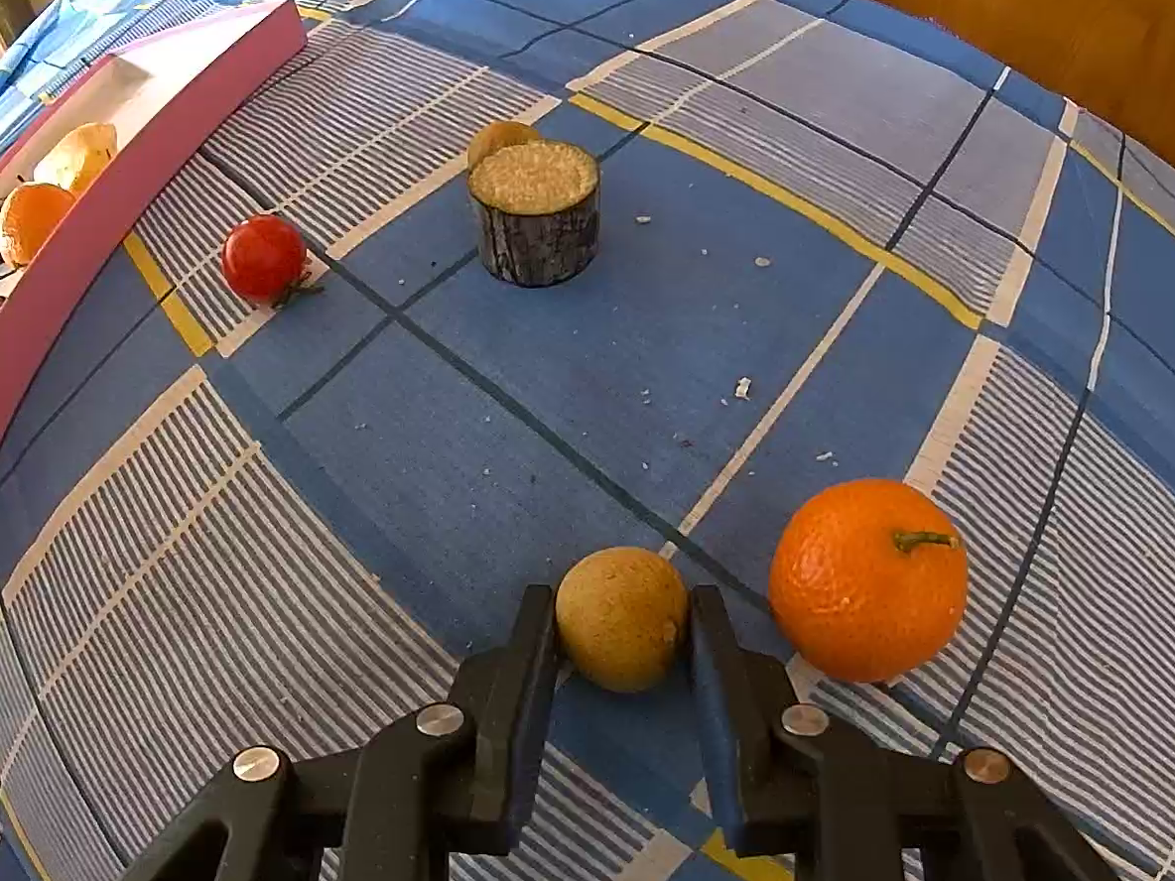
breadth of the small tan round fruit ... 2.3 cm
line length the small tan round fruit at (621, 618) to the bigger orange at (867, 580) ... 4.2 cm
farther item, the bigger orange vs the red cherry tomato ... The red cherry tomato
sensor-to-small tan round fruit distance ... 9.9 cm
